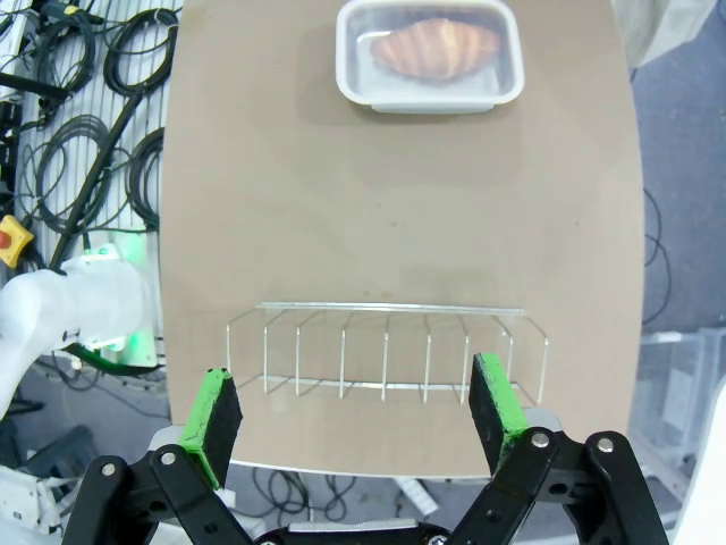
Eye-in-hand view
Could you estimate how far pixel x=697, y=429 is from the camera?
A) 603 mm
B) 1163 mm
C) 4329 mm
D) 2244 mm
B) 1163 mm
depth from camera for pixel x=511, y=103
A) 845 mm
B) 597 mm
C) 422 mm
C) 422 mm
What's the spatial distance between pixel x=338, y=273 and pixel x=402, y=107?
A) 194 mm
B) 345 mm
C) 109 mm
A) 194 mm
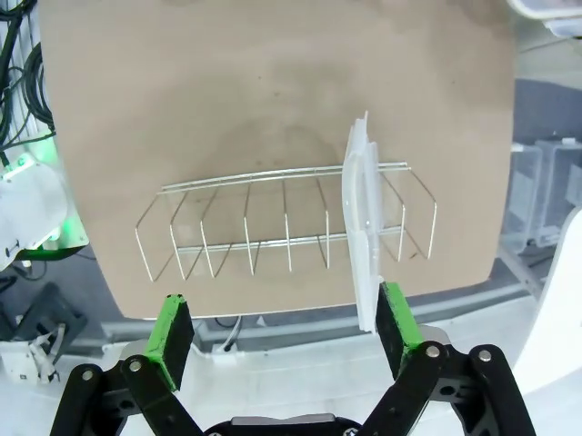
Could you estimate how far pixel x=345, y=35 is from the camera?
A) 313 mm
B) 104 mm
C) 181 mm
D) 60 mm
A) 313 mm
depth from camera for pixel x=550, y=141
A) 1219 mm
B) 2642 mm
A) 1219 mm
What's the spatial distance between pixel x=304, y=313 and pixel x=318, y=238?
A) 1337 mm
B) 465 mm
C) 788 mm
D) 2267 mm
A) 1337 mm
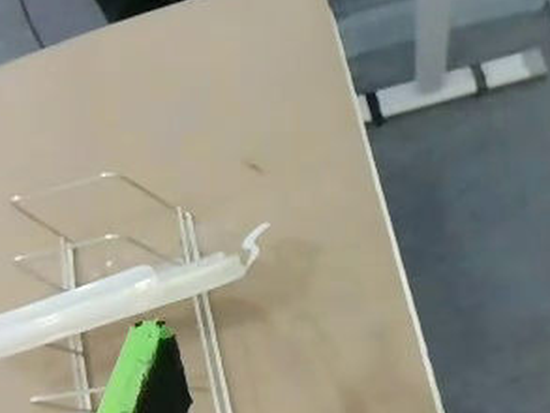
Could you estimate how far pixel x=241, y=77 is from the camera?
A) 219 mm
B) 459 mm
B) 459 mm
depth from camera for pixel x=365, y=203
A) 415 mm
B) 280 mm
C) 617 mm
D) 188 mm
A) 415 mm
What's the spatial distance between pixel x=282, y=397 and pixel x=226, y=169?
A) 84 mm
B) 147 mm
B) 147 mm
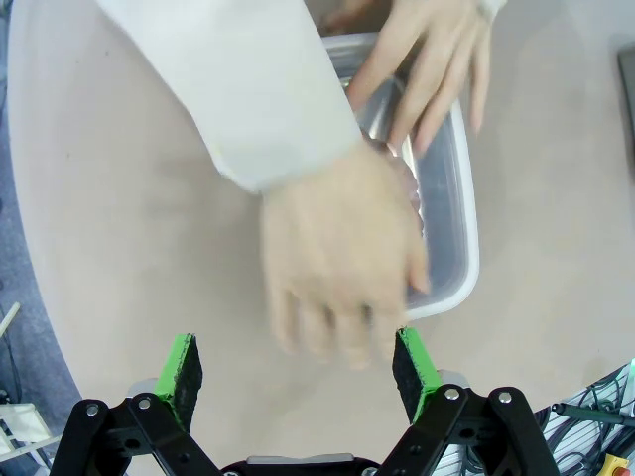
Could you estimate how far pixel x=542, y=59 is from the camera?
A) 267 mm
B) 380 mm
A) 267 mm
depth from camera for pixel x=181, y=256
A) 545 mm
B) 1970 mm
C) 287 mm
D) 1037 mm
C) 287 mm
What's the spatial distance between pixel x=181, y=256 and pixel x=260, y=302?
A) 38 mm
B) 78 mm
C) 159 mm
B) 78 mm
